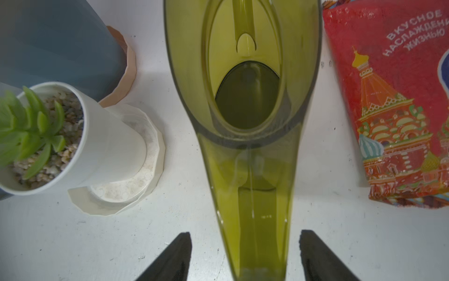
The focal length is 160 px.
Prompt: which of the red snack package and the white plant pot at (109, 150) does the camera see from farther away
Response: The red snack package.

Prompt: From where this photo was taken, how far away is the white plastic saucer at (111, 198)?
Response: 8.4 inches.

